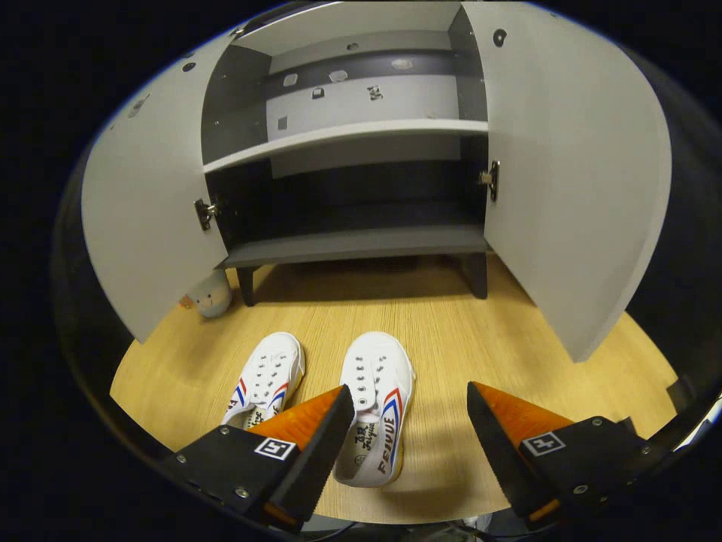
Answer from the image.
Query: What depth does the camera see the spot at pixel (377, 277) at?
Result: I'd say 0.481 m.
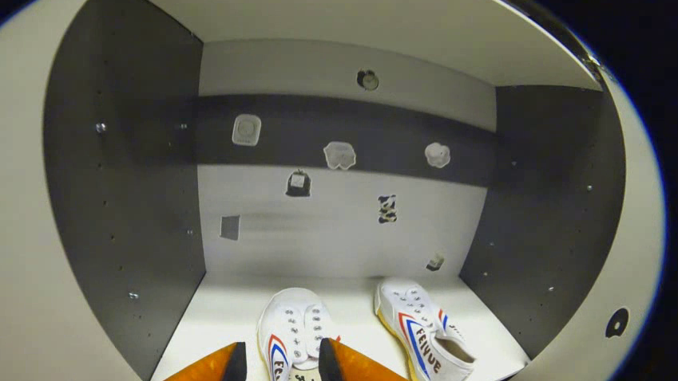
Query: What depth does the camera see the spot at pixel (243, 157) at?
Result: I'd say 0.340 m.
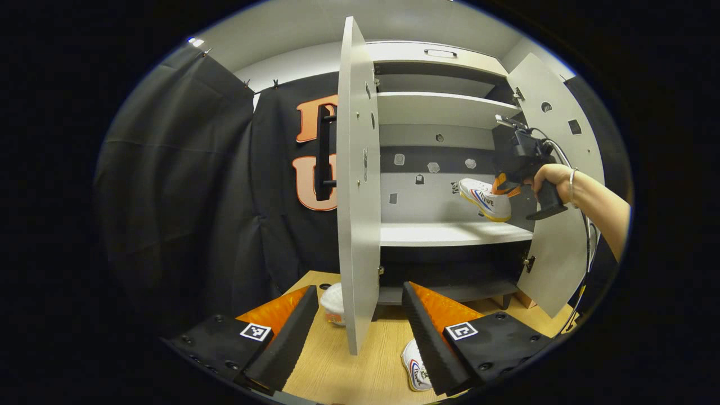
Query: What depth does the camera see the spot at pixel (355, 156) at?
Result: I'd say 0.189 m.
